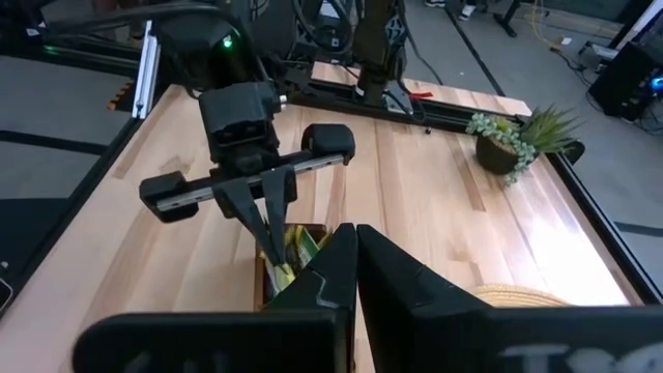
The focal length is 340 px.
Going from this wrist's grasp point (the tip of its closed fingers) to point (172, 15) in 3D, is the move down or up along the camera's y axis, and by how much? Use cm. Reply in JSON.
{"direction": "up", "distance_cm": 15.0}

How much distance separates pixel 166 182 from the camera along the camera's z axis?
27.4cm

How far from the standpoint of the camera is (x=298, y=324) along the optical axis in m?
0.03

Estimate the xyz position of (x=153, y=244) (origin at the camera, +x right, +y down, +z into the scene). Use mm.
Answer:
(-197, 67, 377)

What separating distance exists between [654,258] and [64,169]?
2839 millimetres

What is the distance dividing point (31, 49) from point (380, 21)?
1.930 ft

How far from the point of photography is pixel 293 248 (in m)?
0.34

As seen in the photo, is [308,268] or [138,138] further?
[138,138]

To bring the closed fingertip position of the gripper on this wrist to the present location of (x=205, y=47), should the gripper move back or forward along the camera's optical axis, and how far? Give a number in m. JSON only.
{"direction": "forward", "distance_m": 0.151}

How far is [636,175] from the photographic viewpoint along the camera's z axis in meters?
2.21

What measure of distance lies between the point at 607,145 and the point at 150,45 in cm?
298.9

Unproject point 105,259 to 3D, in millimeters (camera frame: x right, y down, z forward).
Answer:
(-237, 79, 353)

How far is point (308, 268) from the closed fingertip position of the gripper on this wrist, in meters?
0.04

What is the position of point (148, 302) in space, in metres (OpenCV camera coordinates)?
(-0.179, 0.117, 0.332)

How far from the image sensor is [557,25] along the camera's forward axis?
13.893ft

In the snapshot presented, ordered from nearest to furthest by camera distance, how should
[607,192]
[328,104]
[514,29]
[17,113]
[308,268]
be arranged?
[308,268], [328,104], [17,113], [607,192], [514,29]

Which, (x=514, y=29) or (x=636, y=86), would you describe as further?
(x=514, y=29)

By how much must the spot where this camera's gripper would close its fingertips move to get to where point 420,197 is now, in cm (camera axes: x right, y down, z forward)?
(12.6, 0.1, 39.9)

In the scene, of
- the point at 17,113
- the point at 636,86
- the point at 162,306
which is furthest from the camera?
the point at 636,86

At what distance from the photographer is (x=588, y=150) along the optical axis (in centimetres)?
233.4

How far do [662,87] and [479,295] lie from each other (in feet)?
10.79

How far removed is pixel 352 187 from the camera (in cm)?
49.8

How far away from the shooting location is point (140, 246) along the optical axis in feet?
1.22

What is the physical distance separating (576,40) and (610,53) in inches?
26.43

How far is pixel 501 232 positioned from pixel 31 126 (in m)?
2.00

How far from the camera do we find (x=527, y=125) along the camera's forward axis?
0.53 meters

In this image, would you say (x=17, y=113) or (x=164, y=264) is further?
(x=17, y=113)
